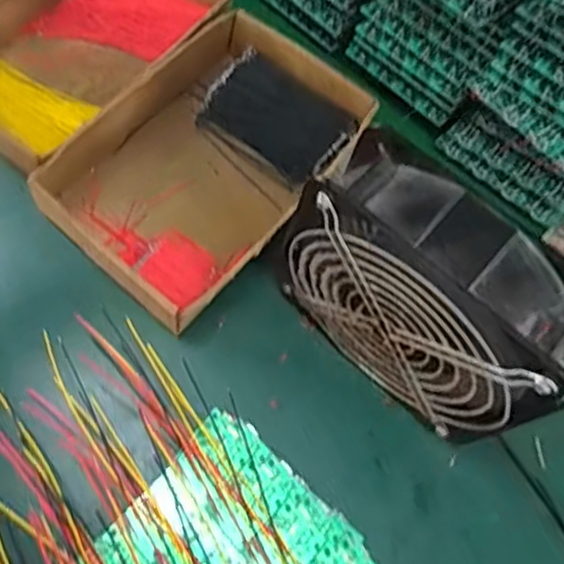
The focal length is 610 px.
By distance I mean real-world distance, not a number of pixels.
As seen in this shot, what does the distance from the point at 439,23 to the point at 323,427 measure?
30.6 cm

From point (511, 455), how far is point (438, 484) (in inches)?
1.88

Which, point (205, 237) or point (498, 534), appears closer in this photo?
point (498, 534)

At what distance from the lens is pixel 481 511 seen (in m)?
0.410

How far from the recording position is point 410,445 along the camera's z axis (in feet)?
1.362

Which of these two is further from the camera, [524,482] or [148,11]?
[148,11]

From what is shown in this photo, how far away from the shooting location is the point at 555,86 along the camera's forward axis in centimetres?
41.0

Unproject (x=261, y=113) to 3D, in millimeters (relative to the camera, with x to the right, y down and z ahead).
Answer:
(-18, -137, 469)

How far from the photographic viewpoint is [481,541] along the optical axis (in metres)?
0.404

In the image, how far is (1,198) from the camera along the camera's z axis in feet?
1.453

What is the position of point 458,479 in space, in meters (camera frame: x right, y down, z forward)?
(0.101, 0.111, 0.414)

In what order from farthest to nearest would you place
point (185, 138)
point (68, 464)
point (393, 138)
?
point (185, 138) > point (68, 464) > point (393, 138)

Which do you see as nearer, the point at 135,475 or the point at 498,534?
the point at 135,475

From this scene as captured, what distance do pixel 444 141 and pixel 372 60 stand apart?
9.2 cm

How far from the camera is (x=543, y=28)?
391mm

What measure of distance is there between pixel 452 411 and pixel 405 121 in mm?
250

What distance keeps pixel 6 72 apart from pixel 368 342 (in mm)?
352

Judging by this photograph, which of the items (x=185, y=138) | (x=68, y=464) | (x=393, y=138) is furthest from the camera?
(x=185, y=138)

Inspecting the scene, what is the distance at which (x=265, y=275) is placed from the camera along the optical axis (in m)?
0.433

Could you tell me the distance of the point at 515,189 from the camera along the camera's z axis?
1.618 ft

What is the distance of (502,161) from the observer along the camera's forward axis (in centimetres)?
48.8

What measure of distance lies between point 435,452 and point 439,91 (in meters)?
0.262

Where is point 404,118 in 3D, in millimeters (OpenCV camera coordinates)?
(101, -142, 514)
